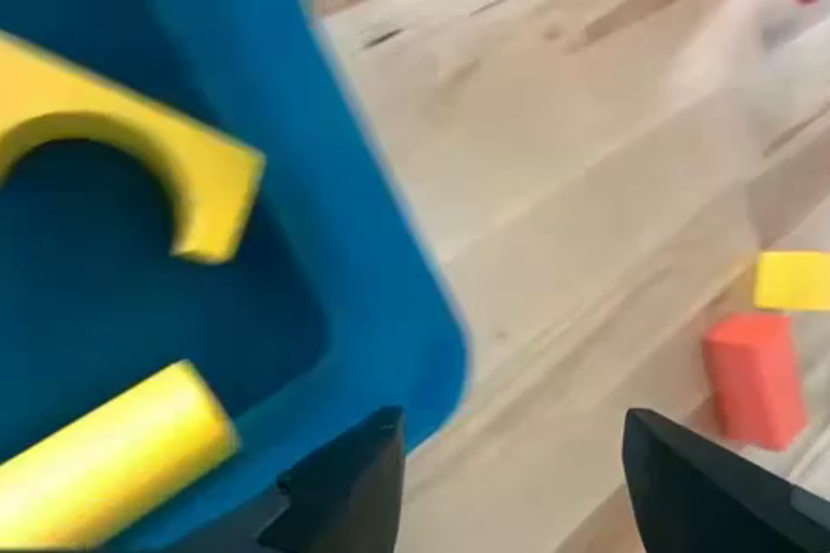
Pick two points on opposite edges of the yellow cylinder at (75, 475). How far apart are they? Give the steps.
True span ≈ 2.9 cm
Edges: (52, 435), (112, 538)
Span in pixels = √((112 − 52)² + (538 − 435)²) = 119 px
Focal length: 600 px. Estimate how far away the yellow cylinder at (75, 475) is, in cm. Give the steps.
Depth = focal length × true span ÷ span in pixels = 600 × 2.9 ÷ 119 = 14.6 cm
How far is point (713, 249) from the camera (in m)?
0.297
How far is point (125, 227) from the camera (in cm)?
16.3
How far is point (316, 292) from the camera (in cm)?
19.2
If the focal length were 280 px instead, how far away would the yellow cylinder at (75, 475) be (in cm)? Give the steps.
Depth = focal length × true span ÷ span in pixels = 280 × 2.9 ÷ 119 = 6.8 cm
